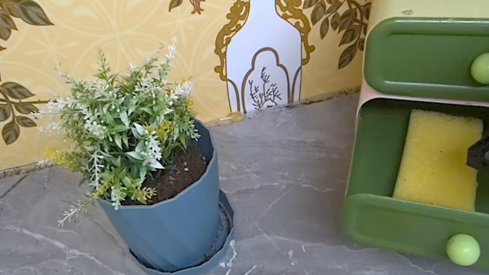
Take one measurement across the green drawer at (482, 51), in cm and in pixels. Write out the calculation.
Physical size ≈ 6.2 cm
Edges: (481, 101), (483, 19)
Size in the image = √((483 - 481)² + (101 - 19)²) = 82 px
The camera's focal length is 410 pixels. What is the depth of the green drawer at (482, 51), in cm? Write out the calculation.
Distance = focal length × physical size / size in the image = 410 × 6.2 / 82 = 31.0 cm
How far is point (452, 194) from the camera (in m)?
0.34
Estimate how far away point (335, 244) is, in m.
0.47
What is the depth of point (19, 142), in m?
0.64
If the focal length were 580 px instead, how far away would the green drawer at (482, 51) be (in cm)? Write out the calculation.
Distance = focal length × physical size / size in the image = 580 × 6.2 / 82 = 43.9 cm
